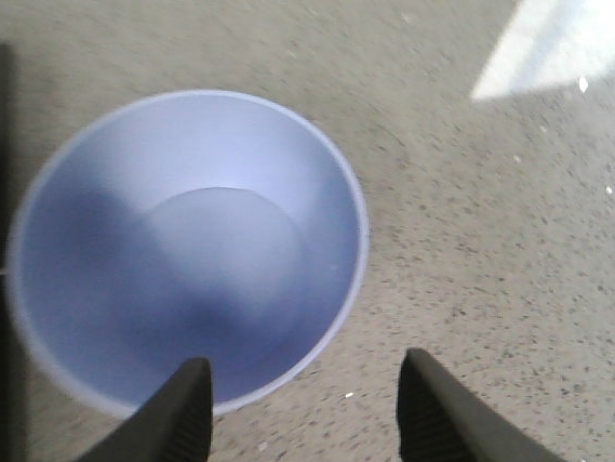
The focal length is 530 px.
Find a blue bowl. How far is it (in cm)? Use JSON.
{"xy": [195, 226], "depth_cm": 29.9}
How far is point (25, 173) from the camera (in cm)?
32.0
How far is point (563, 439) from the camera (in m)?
0.269
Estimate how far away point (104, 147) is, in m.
0.258
